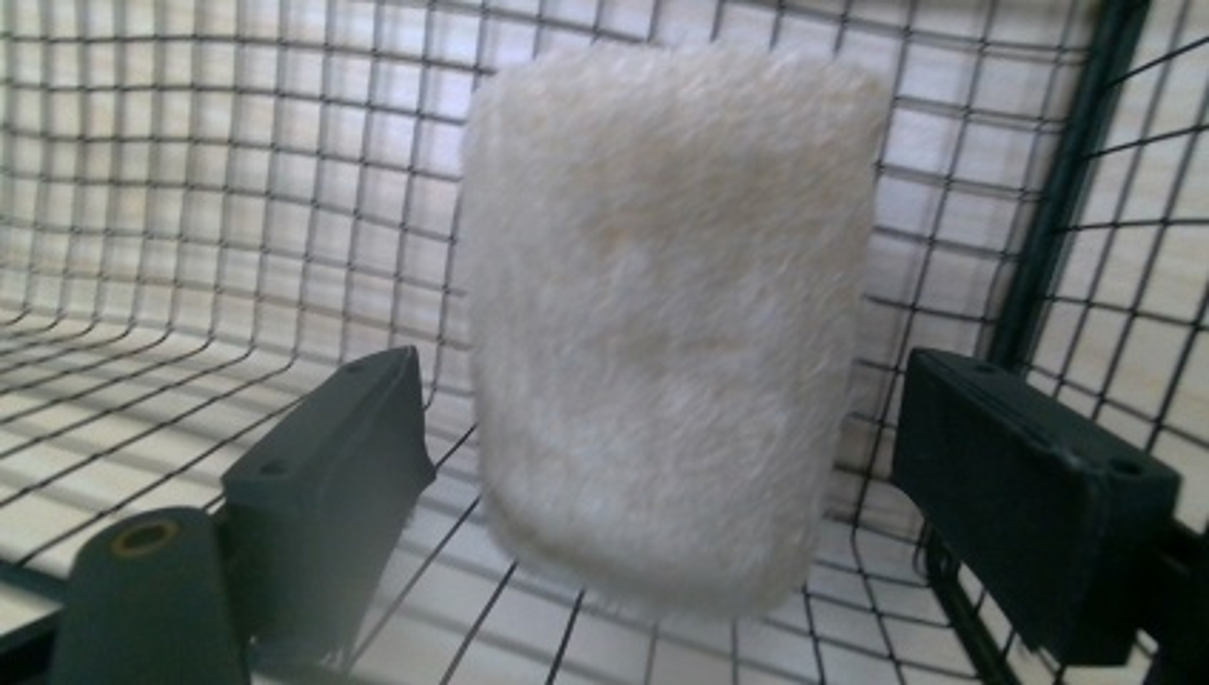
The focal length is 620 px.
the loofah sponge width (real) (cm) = 5
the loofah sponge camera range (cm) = 7
